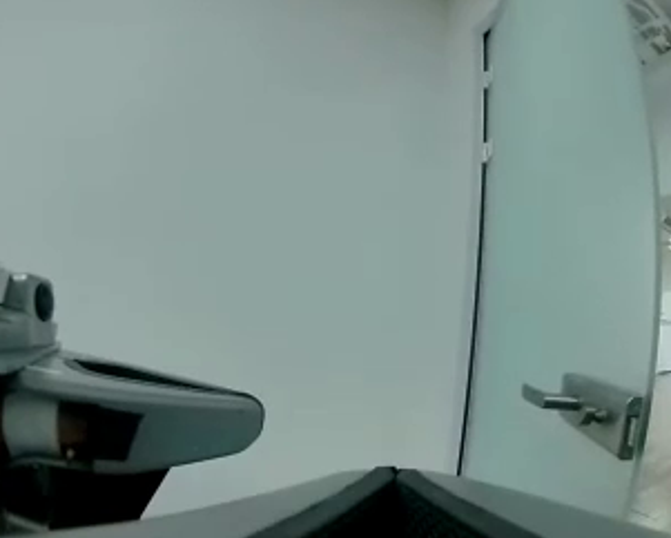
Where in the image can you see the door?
[567,190]

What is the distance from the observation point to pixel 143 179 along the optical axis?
1.058 m

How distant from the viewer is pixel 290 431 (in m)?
1.062

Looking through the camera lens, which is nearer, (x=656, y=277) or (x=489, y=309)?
(x=656, y=277)

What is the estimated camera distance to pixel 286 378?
1.083m

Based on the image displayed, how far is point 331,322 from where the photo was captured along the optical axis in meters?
1.132

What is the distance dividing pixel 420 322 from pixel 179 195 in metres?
0.929

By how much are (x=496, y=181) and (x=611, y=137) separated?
0.695 meters

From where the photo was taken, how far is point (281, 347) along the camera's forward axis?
109.3cm

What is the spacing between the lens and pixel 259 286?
3.609ft

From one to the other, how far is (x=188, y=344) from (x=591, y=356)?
1063 mm

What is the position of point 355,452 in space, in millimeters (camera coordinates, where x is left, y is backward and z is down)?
(-55, -1093, 649)

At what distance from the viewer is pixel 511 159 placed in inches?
35.51

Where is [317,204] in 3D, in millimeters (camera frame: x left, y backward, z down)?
(63, -1169, -222)

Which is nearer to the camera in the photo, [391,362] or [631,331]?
[631,331]

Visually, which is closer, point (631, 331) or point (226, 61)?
point (631, 331)

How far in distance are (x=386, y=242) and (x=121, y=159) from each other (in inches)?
37.11

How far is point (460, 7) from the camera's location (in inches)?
51.88
